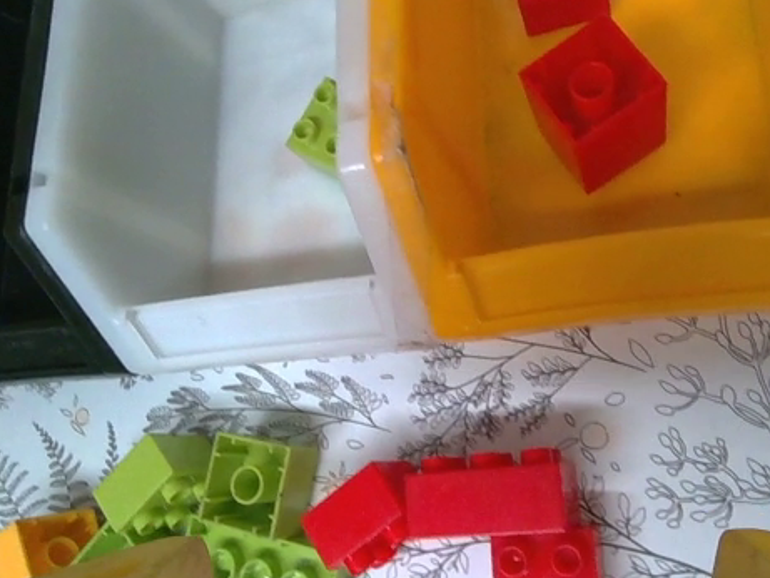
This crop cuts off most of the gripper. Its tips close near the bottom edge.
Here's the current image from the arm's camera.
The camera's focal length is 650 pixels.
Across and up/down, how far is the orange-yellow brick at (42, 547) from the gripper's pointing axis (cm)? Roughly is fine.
left: 16 cm, down: 11 cm
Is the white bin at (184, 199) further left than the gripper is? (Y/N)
Y
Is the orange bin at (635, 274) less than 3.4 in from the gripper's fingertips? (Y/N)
N
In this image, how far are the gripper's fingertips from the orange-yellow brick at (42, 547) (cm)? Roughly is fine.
22 cm
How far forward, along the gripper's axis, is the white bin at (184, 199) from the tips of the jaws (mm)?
192 mm
